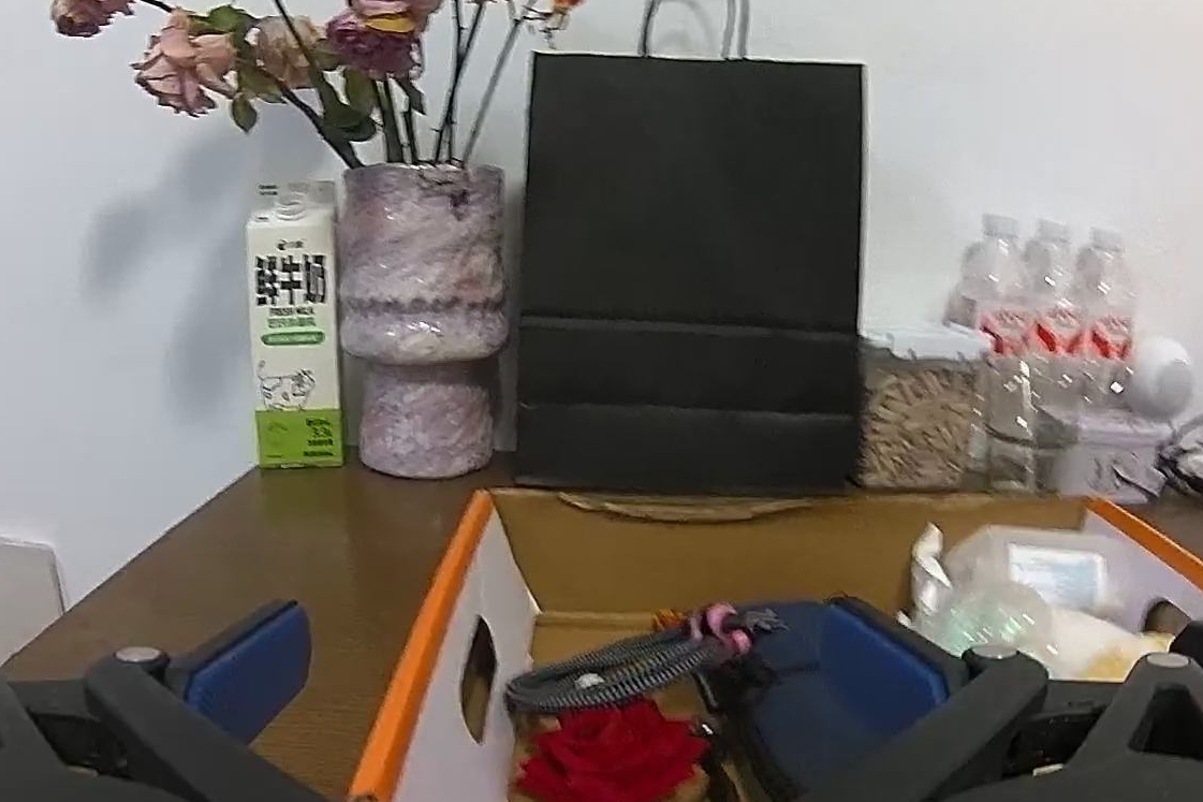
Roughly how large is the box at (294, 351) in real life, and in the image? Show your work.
Actual size ≈ 23.3 cm
Edges: (290, 183), (298, 465)
Size in pixels = sqrt((298 - 290)^2 + (465 - 183)^2) = 282 px
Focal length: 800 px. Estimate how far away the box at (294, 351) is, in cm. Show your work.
Depth = focal length * actual size / size in pixels = 800 * 23.3 / 282 = 66.1 cm
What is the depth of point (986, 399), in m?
0.583
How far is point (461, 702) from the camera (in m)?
0.251
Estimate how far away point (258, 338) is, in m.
0.616
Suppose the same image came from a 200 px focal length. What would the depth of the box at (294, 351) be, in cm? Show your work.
Depth = focal length * actual size / size in pixels = 200 * 23.3 / 282 = 16.5 cm
